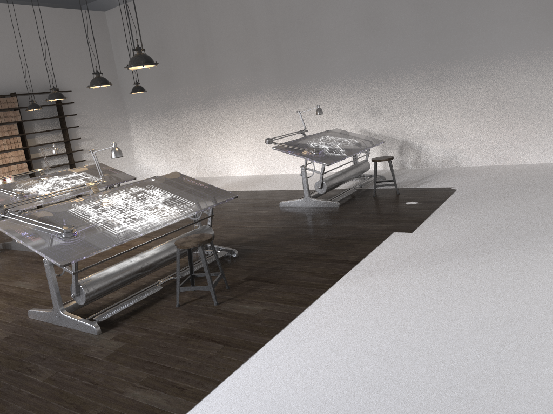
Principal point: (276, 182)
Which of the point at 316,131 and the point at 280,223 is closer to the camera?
the point at 280,223

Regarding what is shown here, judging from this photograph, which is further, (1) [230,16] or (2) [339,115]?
(1) [230,16]

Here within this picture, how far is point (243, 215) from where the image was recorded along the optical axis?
6822mm

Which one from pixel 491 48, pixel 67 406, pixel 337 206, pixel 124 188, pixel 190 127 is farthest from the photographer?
pixel 190 127

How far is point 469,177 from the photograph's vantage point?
23.6 feet

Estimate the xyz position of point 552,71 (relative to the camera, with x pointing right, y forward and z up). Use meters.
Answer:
(4.07, 7.07, 1.63)

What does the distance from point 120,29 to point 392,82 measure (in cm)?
715

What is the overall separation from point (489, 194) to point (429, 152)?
7.89ft

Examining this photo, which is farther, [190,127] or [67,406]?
[190,127]

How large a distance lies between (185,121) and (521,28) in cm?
722

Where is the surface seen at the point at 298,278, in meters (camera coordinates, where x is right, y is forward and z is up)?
(0.20, 4.16, -0.85)

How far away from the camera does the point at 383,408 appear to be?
7.69ft

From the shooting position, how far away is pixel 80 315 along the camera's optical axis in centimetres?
406

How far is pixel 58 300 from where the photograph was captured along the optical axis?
3.85 meters

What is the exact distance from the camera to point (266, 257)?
485 cm

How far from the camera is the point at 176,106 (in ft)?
37.4

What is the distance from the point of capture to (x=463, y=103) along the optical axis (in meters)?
7.84

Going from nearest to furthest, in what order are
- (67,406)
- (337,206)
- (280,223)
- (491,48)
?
1. (67,406)
2. (280,223)
3. (337,206)
4. (491,48)

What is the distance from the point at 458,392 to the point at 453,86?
21.0 ft

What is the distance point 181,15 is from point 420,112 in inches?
229

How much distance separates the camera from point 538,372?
8.00ft

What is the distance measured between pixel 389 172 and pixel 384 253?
4264 mm

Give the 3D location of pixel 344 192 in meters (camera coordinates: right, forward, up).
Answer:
(1.02, 7.17, -0.15)
